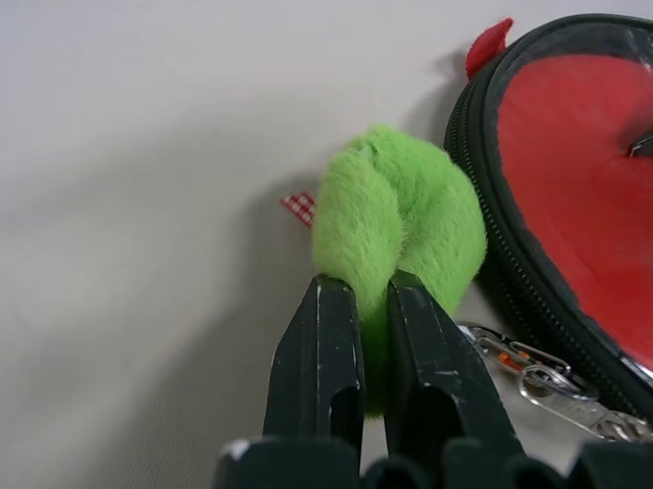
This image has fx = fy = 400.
Distance of the small metal clasp at (536, 372) from the lens (inches)?
Answer: 4 inches
dist the small metal clasp at (536, 372) to the surface at (537, 93) (inches)?
Answer: 4 inches
Let me know the depth of the surface at (417, 240). Report lengths in inches.
Answer: 4 inches
Let me know the depth of the surface at (615, 73). Report lengths in inches.
Answer: 6 inches
How far off is the surface at (642, 156) from whoever took this picture (inches)?
Answer: 6 inches
Estimate how far the surface at (417, 240) lies from the surface at (615, 73) in the physical scene. Report lengths in inches.
Answer: 5 inches
